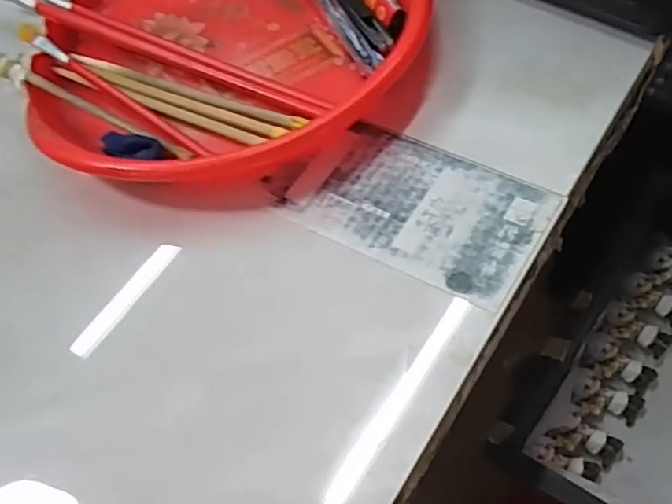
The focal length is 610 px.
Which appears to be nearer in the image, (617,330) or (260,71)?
(260,71)

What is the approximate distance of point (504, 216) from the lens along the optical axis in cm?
31.8

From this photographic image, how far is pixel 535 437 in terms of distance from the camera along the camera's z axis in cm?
47.6

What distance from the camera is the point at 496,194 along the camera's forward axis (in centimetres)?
32.7

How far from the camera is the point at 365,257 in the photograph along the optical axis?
1.050 ft

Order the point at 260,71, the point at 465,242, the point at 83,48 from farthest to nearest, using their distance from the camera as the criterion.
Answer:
the point at 83,48, the point at 260,71, the point at 465,242

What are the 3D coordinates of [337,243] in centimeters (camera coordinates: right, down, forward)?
(0.2, -0.3, 32.8)

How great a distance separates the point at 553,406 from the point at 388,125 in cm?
28.1

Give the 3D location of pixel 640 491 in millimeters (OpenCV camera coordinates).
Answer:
(252, 198, 461)

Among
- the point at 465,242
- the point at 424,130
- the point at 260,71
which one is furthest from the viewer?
the point at 260,71

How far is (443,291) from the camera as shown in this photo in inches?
11.73

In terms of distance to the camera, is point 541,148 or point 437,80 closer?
point 541,148

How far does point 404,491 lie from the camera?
25.2 centimetres

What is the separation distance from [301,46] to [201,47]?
0.213ft

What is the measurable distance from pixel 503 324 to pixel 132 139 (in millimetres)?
227

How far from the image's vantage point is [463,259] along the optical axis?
1.008 ft

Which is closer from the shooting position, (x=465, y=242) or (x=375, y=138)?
(x=465, y=242)

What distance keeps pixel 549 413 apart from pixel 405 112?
282 millimetres

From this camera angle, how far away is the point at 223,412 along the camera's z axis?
11.43 inches

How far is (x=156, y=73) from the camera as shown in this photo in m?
0.415

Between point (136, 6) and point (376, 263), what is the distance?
0.866 feet

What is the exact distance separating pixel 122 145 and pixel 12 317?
116 millimetres

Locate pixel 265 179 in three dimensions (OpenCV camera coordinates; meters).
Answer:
(-0.037, -0.039, 0.359)
